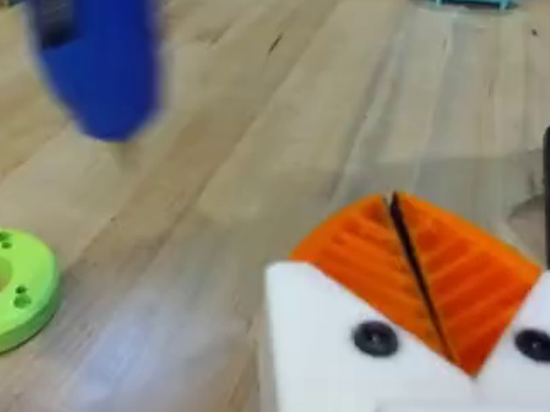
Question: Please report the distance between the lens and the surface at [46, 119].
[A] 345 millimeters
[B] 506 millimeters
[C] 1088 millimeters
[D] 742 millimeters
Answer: [B]

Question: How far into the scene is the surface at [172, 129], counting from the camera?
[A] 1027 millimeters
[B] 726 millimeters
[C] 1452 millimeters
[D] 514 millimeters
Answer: [D]

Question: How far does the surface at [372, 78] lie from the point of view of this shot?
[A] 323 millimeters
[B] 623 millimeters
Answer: [B]

